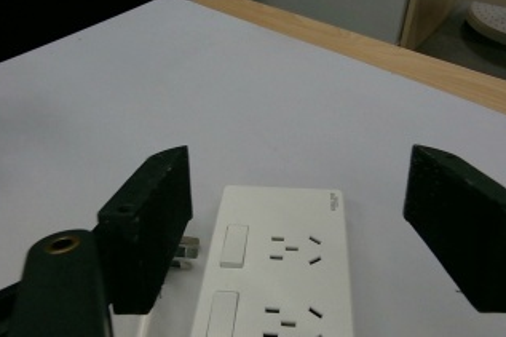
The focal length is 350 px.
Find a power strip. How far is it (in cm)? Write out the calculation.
Location: (275, 286)
Opposite edges: (208, 261), (347, 261)
Size in pixels = 347 - 208 = 139 px
True size: about 8.3 cm
Distance = focal length * true size / size in pixels = 350 * 8.3 / 139 = 20.9 cm
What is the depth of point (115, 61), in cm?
43.5
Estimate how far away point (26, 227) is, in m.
0.260
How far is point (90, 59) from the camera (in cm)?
44.0
